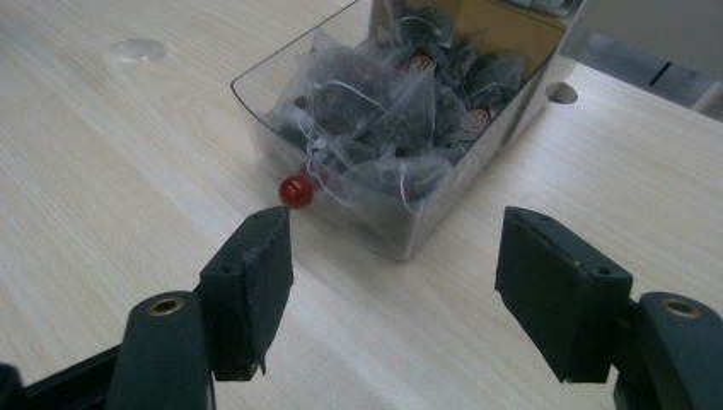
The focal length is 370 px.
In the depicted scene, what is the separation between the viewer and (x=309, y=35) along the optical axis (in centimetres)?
21.8

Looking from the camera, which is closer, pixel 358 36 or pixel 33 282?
pixel 33 282

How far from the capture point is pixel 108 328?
6.50 inches

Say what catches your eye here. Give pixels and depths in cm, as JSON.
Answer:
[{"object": "red knob", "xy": [294, 192], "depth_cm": 18.3}]

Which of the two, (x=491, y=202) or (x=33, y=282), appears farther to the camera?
(x=491, y=202)

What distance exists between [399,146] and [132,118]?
19.5cm

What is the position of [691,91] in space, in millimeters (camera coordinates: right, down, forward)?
(1524, -522, 1698)

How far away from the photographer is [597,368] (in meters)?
0.071

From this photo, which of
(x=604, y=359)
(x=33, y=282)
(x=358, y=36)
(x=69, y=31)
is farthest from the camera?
(x=69, y=31)

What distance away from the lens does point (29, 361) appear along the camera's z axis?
6.05 inches

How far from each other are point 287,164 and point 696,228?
281mm

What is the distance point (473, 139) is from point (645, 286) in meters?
0.135

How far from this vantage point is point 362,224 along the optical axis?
0.617ft

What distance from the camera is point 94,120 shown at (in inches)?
9.95

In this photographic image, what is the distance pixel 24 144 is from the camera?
0.765 ft

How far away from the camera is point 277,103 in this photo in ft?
0.713

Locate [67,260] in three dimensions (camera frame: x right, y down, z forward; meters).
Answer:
(-0.147, 0.028, 0.184)

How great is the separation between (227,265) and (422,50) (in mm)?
197
